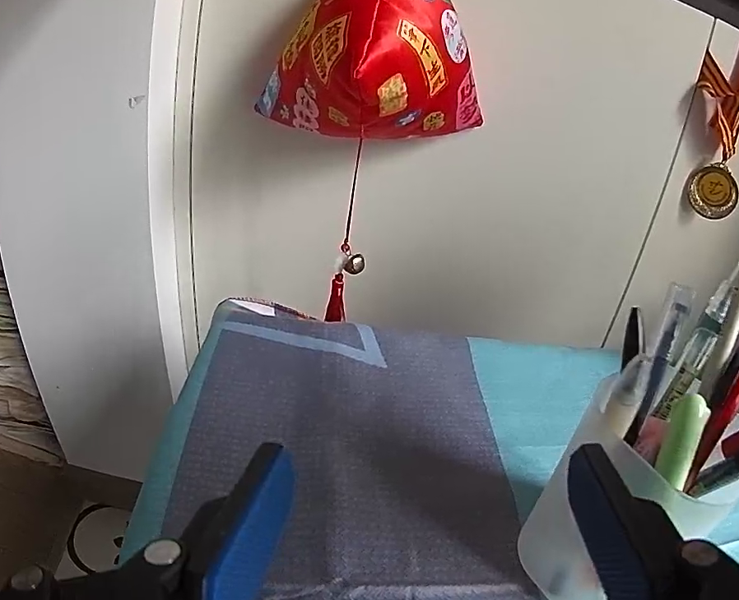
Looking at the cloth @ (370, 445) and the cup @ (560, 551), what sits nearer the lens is the cup.
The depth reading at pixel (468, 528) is 21.6 centimetres.
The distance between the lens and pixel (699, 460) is 15.0 centimetres.
